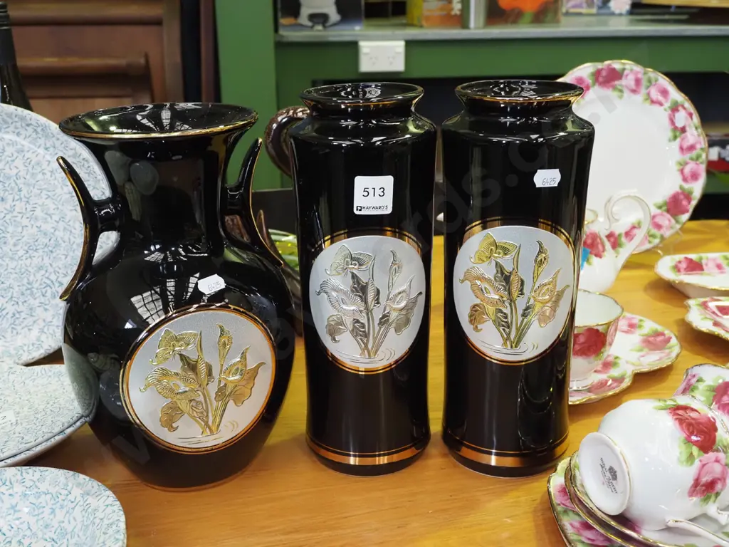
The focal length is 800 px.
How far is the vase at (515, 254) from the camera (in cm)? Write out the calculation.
Endpoints: (515, 79), (515, 476)
Physical span ≈ 32.1 cm
Span in the image = 476 − 79 = 397 px
Depth = focal length × physical span / span in the image = 800 × 32.1 / 397 = 64.7 cm
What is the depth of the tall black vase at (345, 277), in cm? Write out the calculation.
Endpoints: (342, 84), (397, 470)
Physical span ≈ 31.8 cm
Span in the image = √((397 − 342)² + (470 − 84)²) = 390 px
Depth = focal length × physical span / span in the image = 800 × 31.8 / 390 = 65.2 cm
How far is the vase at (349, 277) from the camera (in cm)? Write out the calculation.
Endpoints: (349, 82), (349, 474)
Physical span ≈ 32.0 cm
Span in the image = 474 − 82 = 392 px
Depth = focal length × physical span / span in the image = 800 × 32.0 / 392 = 65.3 cm
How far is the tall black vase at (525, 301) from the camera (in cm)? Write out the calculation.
Endpoints: (516, 79), (516, 477)
Physical span ≈ 32.2 cm
Span in the image = 477 − 79 = 398 px
Depth = focal length × physical span / span in the image = 800 × 32.2 / 398 = 64.7 cm
